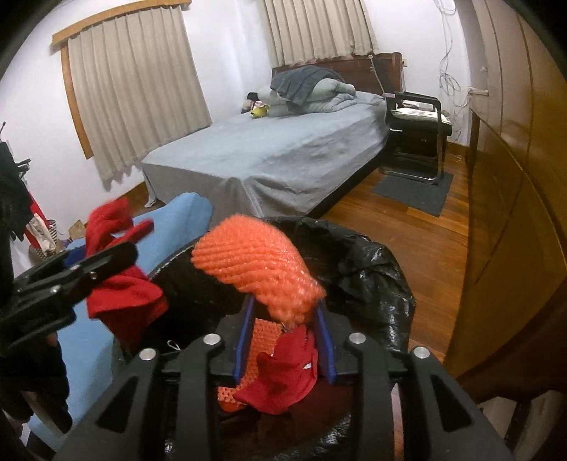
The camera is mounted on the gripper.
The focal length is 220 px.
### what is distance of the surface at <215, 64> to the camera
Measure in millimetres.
Maybe 2164 mm.

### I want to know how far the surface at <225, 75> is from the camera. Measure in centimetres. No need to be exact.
236 cm.

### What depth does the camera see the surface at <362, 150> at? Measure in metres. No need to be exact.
Looks like 1.26 m.

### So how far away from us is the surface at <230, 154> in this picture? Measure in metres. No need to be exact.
Approximately 0.88 m.

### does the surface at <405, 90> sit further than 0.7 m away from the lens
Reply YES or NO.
YES

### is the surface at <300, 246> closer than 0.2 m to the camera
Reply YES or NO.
NO

